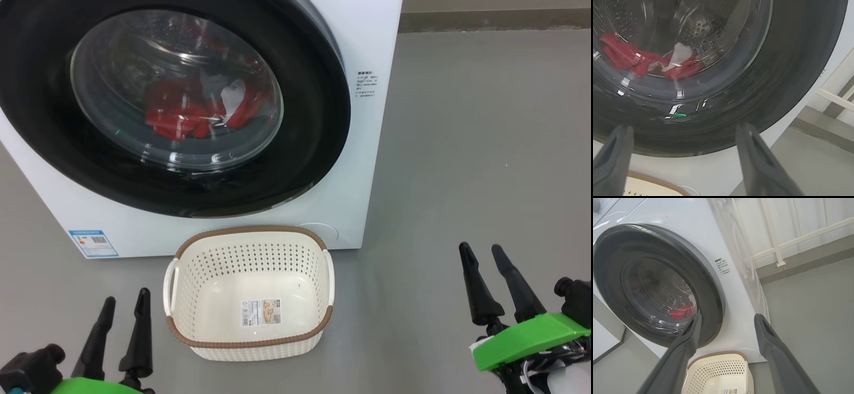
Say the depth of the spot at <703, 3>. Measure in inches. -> Approximately 18.4 inches
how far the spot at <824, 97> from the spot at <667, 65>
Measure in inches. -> Approximately 54.8 inches
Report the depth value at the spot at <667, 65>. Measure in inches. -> Approximately 20.3 inches
